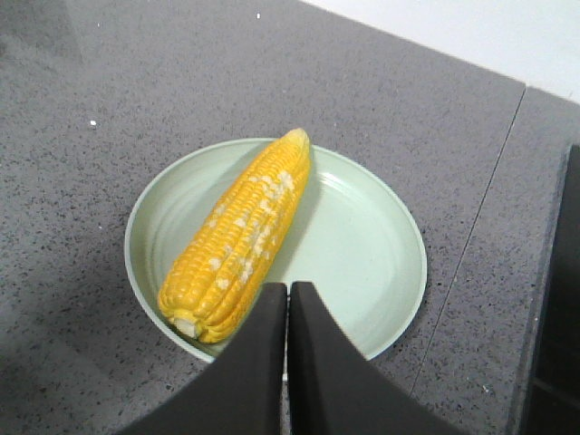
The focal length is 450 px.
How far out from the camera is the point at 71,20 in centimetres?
48.7

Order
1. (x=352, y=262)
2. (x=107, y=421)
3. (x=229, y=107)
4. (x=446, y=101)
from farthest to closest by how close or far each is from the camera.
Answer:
(x=446, y=101)
(x=229, y=107)
(x=352, y=262)
(x=107, y=421)

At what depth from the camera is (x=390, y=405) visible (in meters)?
0.066

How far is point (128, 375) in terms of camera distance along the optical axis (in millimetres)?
239

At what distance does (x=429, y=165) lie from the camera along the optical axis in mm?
398

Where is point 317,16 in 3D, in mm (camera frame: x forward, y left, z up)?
(577, -35, 240)

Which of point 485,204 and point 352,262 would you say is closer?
point 352,262

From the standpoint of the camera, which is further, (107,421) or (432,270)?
(432,270)

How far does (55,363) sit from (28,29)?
14.75 inches

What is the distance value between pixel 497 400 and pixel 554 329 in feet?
0.229

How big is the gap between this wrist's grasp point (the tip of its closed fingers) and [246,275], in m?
0.139

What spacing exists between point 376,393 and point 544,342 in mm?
265

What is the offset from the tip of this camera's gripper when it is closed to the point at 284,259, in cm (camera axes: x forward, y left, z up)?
(18.0, 0.4, -0.6)

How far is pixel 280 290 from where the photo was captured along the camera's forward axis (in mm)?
111

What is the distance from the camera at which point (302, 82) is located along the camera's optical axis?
18.29 inches

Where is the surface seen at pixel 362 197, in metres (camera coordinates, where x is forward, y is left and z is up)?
(0.342, -0.055, 0.006)

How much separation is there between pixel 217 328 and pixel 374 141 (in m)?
0.238

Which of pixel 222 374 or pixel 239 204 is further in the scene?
pixel 239 204

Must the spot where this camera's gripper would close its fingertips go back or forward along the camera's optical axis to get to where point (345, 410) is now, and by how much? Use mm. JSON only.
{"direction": "back", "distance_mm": 56}

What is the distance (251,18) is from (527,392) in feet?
1.563

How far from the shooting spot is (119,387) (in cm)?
23.4

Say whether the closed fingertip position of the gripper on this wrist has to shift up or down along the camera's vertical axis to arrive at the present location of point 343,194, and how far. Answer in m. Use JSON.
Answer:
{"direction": "up", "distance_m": 0.038}

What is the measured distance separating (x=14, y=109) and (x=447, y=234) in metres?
0.361

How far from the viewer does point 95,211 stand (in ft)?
1.019

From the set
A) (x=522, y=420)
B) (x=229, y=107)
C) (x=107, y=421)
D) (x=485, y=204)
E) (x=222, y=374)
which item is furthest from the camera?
(x=229, y=107)

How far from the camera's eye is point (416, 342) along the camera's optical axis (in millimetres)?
275

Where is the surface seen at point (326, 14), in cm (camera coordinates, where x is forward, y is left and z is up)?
(58.6, -4.7, 24.7)
